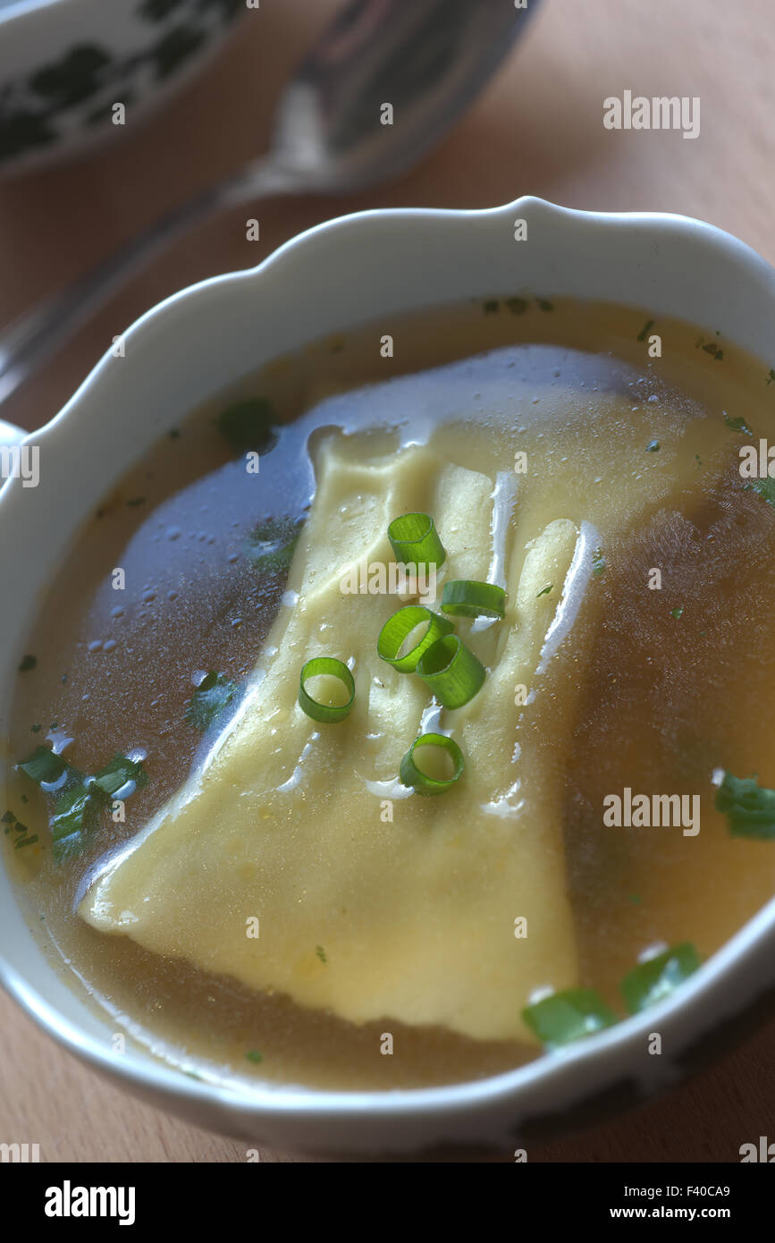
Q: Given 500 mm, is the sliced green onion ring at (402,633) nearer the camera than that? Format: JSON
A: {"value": true}
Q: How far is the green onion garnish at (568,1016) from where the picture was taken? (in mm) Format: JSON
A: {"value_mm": 181}
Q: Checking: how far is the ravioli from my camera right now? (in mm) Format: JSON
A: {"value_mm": 197}
